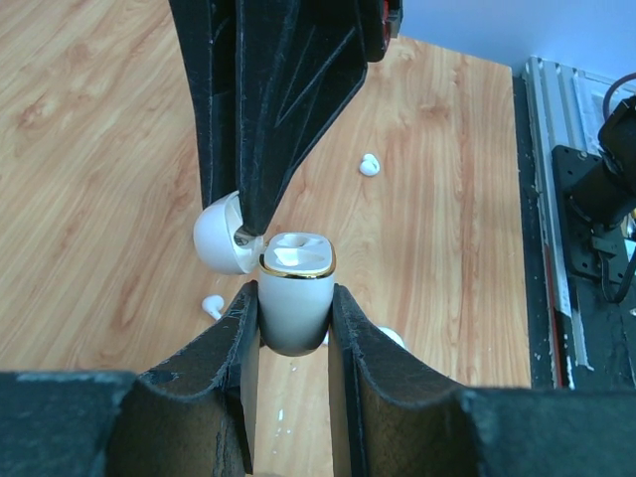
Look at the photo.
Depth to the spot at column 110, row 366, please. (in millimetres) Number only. 329
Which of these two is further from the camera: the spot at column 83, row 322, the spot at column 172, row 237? spot at column 172, row 237
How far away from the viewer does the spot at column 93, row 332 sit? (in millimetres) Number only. 341
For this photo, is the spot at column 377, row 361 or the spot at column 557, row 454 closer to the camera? spot at column 557, row 454
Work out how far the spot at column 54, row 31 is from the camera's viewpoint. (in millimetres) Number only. 527
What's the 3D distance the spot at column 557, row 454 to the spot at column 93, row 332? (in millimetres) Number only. 373
